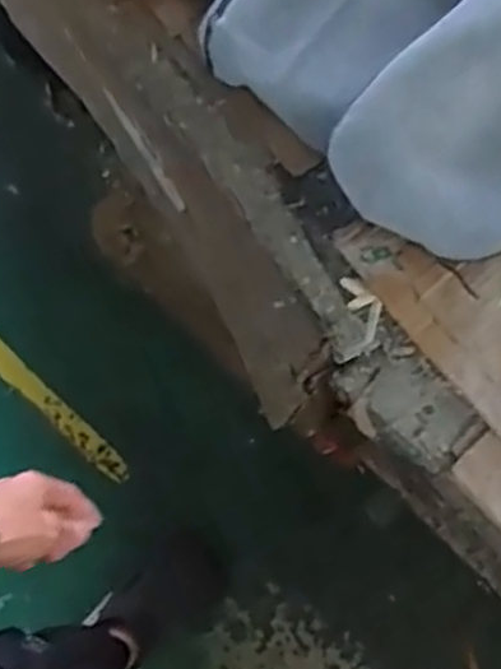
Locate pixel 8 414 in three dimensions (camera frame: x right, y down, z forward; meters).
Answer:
(-0.395, 0.131, 1.462)

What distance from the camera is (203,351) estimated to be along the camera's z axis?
56.51 inches

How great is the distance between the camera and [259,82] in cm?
68.3

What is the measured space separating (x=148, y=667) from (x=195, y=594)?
128mm

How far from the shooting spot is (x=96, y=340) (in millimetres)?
1464

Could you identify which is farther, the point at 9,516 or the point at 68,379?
the point at 68,379

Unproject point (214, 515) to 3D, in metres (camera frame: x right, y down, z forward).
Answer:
(-0.055, 0.284, 1.382)

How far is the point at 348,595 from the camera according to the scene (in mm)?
1375

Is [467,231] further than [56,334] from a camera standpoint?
No

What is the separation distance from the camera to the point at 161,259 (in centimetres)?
155.2

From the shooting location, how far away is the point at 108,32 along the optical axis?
2.497 feet

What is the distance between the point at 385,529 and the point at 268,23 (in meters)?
0.903

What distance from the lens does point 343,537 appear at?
1375 mm

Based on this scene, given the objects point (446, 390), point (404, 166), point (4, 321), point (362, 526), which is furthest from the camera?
point (4, 321)

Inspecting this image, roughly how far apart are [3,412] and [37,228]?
332mm

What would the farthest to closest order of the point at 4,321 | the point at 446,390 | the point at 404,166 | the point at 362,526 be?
the point at 4,321 → the point at 362,526 → the point at 446,390 → the point at 404,166

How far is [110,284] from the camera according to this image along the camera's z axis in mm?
1473

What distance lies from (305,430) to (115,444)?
1.019ft

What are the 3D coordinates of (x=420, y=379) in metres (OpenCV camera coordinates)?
(0.140, 0.037, 0.711)

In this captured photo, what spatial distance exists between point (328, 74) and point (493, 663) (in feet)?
3.313

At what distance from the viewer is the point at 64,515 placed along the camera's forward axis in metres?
0.724

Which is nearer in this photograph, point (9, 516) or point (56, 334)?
point (9, 516)

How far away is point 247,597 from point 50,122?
87.3 cm
